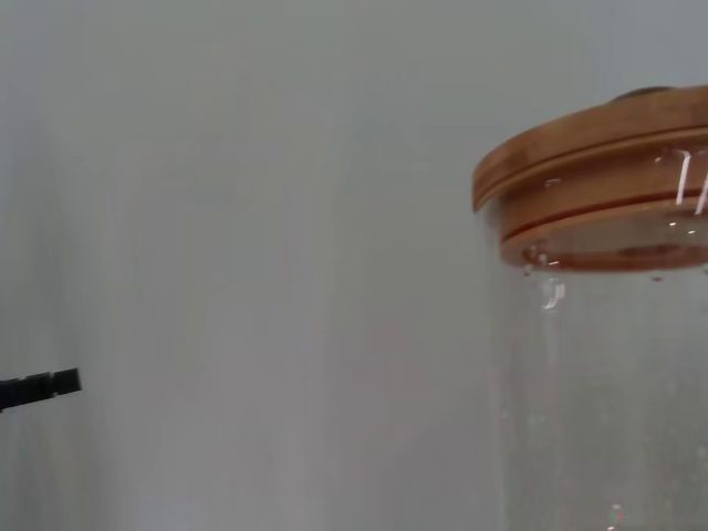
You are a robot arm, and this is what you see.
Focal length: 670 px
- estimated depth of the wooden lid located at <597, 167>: 219 mm
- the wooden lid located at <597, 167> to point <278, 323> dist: 214 mm
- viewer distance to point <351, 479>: 361 mm
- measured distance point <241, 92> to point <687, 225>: 266 mm
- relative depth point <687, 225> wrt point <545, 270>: -37 mm
